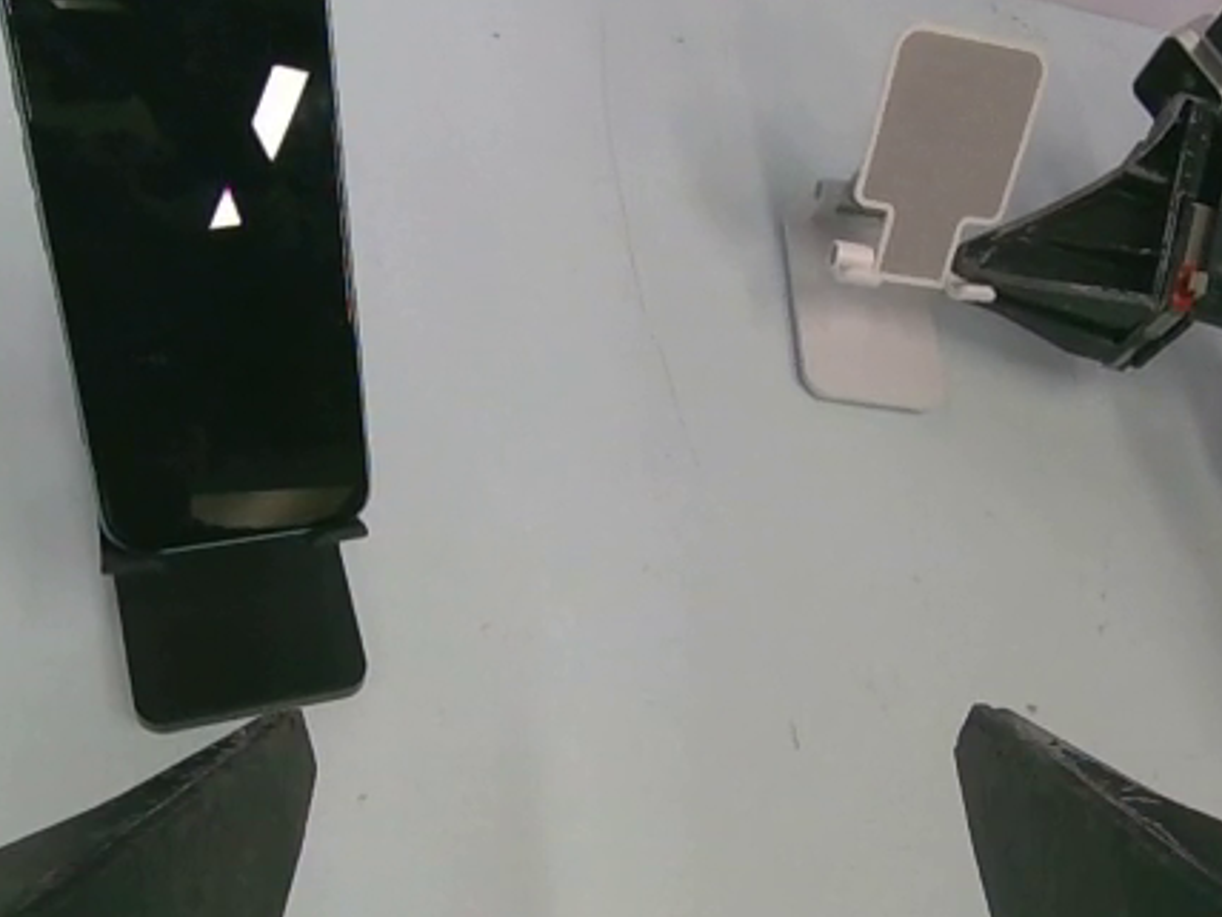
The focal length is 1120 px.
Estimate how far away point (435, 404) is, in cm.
41.9
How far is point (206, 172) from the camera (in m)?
0.266
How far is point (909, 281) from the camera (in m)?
0.459
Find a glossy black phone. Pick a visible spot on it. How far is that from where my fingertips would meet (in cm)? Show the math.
Where the fingertips would meet: at (632, 710), depth ≈ 14.9 cm
Glossy black phone: at (169, 55), depth ≈ 25.3 cm
Forward = object depth - fingertip depth = 25.3 - 14.9 = 10.4 cm
Right of the fingertips ≈ -10.7 cm
Down from the fingertips ≈ -13.7 cm
Distance = sqrt(forward^2 + right^2 + down^2) = sqrt(10.4^2 + (-10.7)^2 + (-13.7)^2) = 20.3 cm
